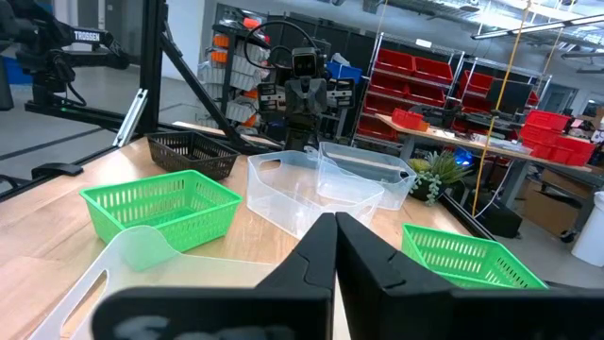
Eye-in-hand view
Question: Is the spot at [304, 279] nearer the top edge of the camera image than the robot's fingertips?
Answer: no

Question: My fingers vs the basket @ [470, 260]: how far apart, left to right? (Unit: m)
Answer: right 0.226 metres

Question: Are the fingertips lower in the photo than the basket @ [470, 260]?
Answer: no

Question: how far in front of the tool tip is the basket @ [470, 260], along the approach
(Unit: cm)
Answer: 26.4 centimetres

